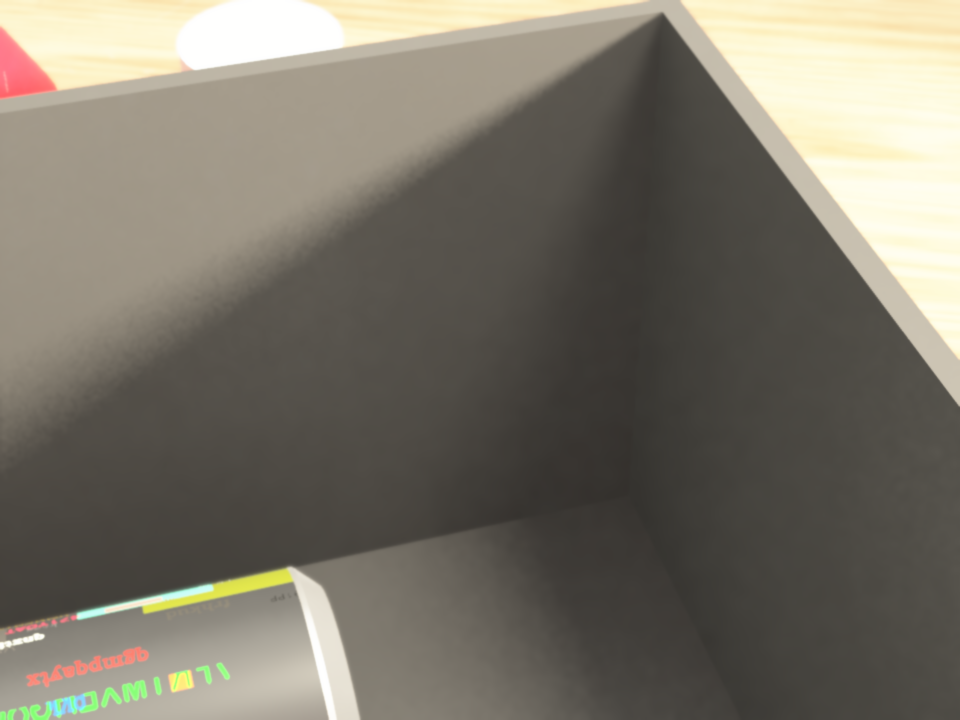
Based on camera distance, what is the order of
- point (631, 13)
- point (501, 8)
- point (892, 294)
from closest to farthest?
point (892, 294) → point (631, 13) → point (501, 8)

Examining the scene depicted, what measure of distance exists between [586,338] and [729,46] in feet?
0.690

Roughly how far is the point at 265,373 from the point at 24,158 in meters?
0.065

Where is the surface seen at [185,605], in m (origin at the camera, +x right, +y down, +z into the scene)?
(-0.048, 0.040, 0.281)

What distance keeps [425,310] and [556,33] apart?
6.0 centimetres

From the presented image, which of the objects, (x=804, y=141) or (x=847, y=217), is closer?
(x=847, y=217)

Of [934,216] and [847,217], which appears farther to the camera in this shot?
[934,216]

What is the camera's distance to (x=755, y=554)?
0.989ft

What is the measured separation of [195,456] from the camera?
32.9 centimetres

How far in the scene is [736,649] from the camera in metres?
0.321

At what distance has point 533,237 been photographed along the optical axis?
31.9 cm

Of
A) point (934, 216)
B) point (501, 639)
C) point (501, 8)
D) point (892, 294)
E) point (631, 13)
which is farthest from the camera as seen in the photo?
point (501, 8)

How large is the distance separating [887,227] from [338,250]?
194mm

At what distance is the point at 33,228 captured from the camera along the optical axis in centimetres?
28.7

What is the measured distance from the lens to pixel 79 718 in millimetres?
263

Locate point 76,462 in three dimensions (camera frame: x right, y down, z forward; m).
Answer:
(-0.075, 0.019, 0.322)

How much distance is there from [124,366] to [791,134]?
0.239 meters

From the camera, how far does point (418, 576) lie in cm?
35.4

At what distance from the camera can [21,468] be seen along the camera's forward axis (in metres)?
0.319

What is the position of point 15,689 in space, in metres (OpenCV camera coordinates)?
(-0.072, 0.051, 0.266)

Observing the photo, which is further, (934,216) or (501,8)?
(501,8)

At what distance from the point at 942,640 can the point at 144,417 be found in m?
0.153

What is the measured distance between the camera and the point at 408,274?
0.316m
